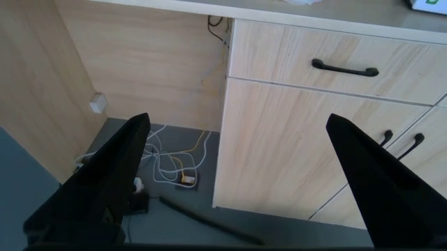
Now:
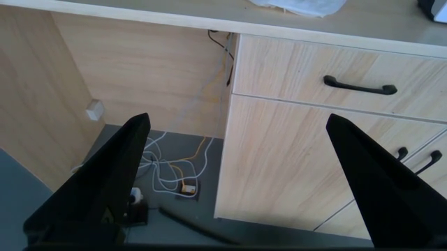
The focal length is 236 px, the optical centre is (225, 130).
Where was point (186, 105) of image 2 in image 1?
[186, 98]
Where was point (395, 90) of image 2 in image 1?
[377, 73]
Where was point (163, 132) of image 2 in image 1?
[163, 125]
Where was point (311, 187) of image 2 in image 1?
[305, 173]
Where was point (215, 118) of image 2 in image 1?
[214, 112]
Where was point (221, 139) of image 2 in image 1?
[219, 131]
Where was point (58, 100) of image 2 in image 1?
[63, 91]
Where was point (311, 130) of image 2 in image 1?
[303, 113]
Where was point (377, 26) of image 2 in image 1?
[360, 12]
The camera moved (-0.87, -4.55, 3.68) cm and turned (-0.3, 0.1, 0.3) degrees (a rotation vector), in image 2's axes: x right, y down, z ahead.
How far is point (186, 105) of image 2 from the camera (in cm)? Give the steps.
Same point in image 1: (186, 98)
Lens distortion: small
Without the rotation = (186, 98) rotated by (0.3, -0.1, -0.3) degrees = (185, 97)
Disparity in y = 97 − 105 = -8 px, too small to triangulate
Estimated depth ≈ 118.7 cm
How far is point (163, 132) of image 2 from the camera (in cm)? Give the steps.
Same point in image 1: (163, 125)
Lens distortion: small
Without the rotation = (163, 125) rotated by (0.3, -0.1, -0.3) degrees = (163, 124)
Disparity in y = 124 − 132 = -8 px, too small to triangulate
Estimated depth ≈ 136.4 cm
